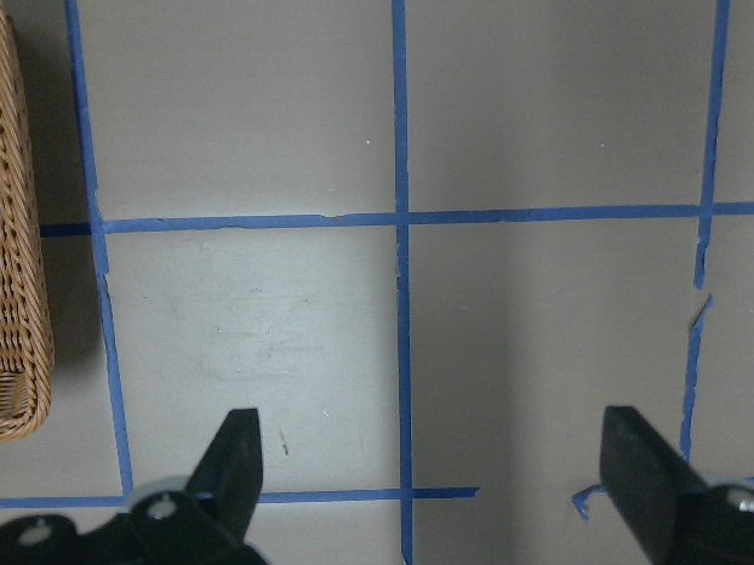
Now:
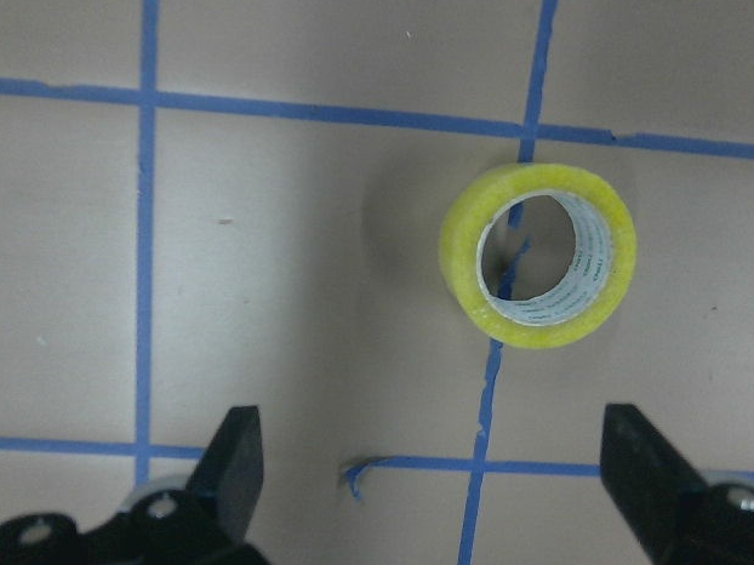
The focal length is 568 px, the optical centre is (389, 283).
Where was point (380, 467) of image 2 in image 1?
[601, 492]
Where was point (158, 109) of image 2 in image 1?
[410, 226]
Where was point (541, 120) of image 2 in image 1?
[715, 200]
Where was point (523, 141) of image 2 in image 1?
[701, 218]
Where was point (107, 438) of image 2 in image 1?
[375, 488]
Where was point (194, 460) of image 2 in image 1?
[449, 498]
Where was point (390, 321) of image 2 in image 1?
[601, 373]
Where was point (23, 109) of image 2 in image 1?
[309, 239]
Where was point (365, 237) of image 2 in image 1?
[576, 307]
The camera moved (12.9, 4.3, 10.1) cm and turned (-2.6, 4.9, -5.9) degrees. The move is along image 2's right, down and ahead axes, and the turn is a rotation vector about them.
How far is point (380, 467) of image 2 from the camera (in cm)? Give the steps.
In image 1: (601, 492)
Lens distortion: small
Corrected for the turn = (601, 492) rotated by (2.6, -4.9, 5.9) degrees = (524, 476)
Parallax in x = 524 - 380 = 144 px
Pixels from centre = 524 - 389 = 135 px
Depth = (focal length * move right - pixels from centre * move ahead) / parallax = (568 * 12.9 - 135 * 10.1) / 144 = (7327.2 - 1363.5) / 144 = 5963.7 / 144 = 41.4 cm
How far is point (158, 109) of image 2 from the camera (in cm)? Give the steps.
In image 1: (410, 226)
Lens distortion: small
Corrected for the turn = (410, 226) rotated by (2.6, -4.9, 5.9) degrees = (369, 200)
Parallax in x = 369 - 158 = 211 px
Pixels from centre = 369 - 389 = -20 px
Depth = (focal length * move right - pixels from centre * move ahead) / parallax = (568 * 12.9 - (-20) * 10.1) / 211 = (7327.2 - (-202)) / 211 = 7529.2 / 211 = 35.7 cm
